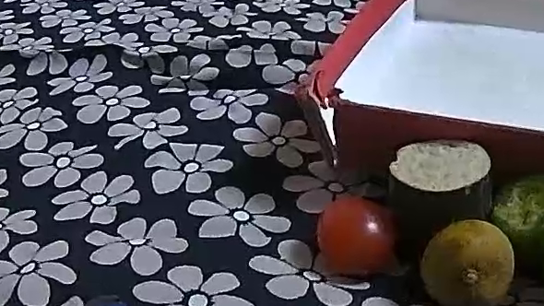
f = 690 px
If the brown-green fruit at column 466, row 265 were knocked directly away from the red tomato at column 355, row 235, would it slide toward the right or left edge of the picture?
right
Which of the red tomato at column 355, row 235 or the brown-green fruit at column 466, row 265 does not have the other one to its left, from the camera's view?
the red tomato
